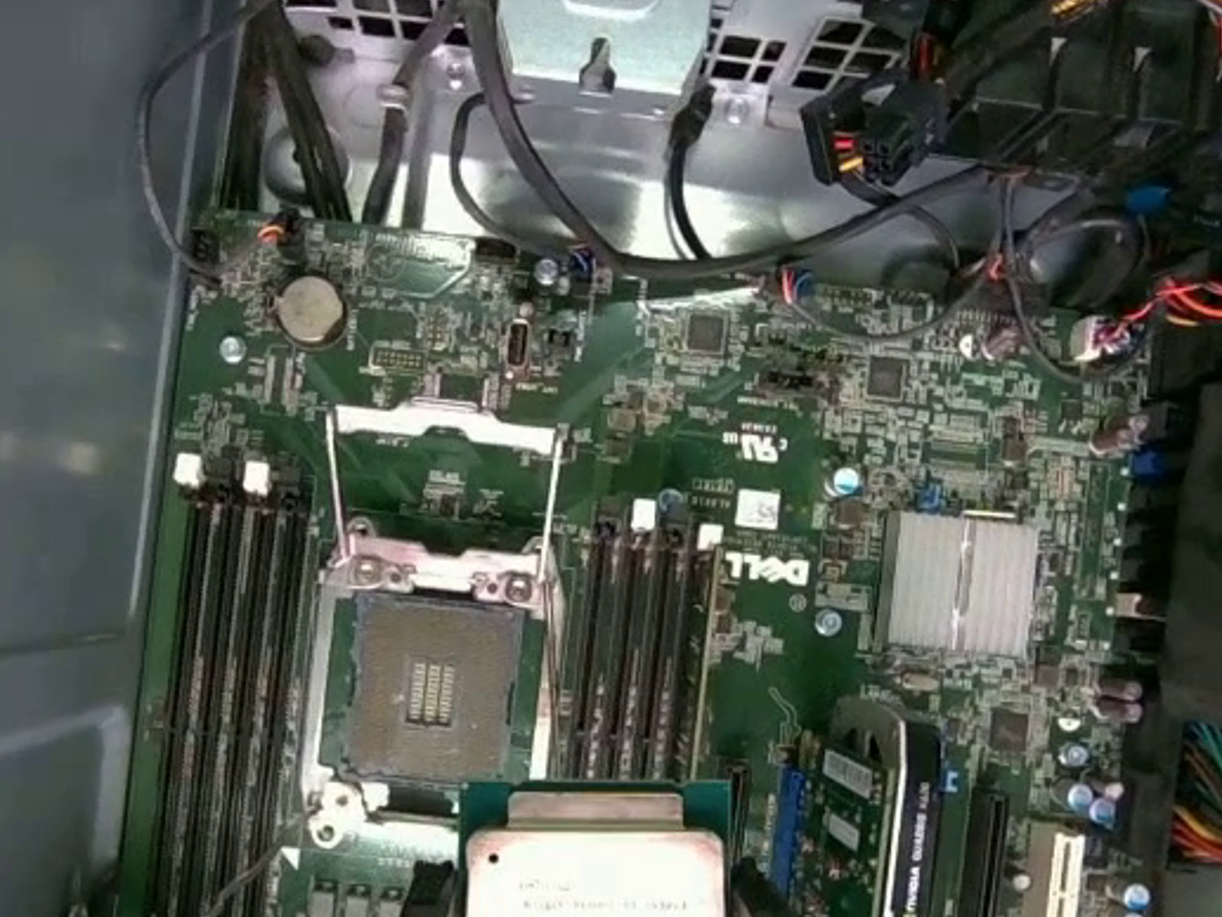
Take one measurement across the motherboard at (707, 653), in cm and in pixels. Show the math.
True span ≈ 30.4 cm
Edges: (152, 595), (1135, 698)
Span in pixels = √((1135 − 152)² + (698 − 595)²) = 988 px
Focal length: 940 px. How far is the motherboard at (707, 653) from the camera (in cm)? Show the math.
Distance from the camera = focal length × true span / span in pixels = 940 × 30.4 / 988 = 28.9 cm
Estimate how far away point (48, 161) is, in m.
0.205
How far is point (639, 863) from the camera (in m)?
0.148
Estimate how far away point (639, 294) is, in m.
0.293
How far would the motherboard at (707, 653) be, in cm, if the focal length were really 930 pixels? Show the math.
Distance from the camera = focal length × true span / span in pixels = 930 × 30.4 / 988 = 28.6 cm
